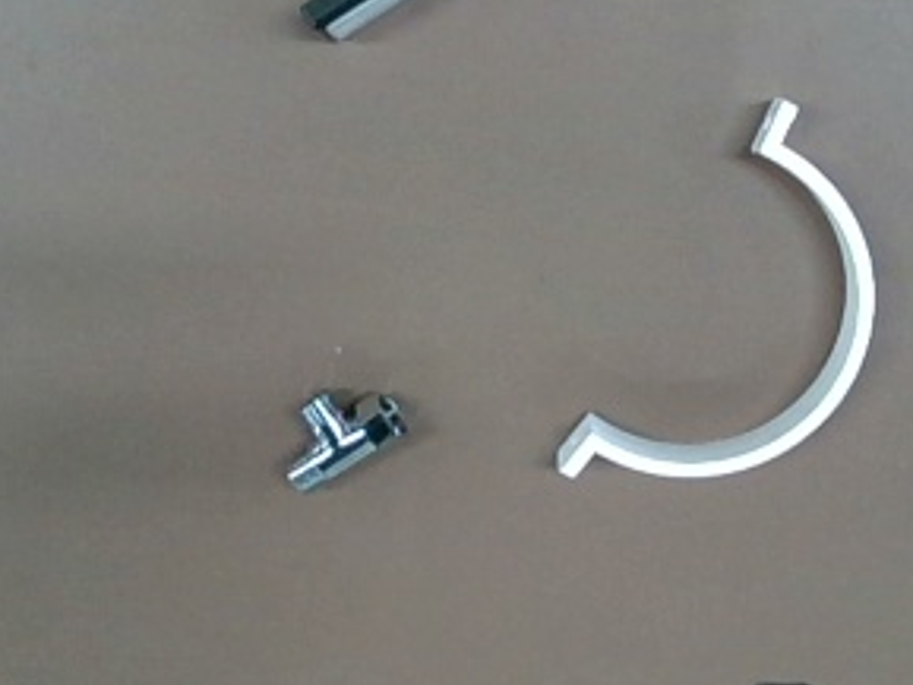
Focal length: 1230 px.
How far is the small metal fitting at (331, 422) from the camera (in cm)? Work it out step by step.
Real size ≈ 3.6 cm
Edges: (315, 395), (355, 463)
Apparent size = √((355 - 315)² + (463 - 395)²) = 79 px
Depth = focal length × real size / apparent size = 1230 × 3.6 / 79 = 56.1 cm
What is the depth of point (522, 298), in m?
0.561
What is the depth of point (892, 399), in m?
0.562
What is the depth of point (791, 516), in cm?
57.2
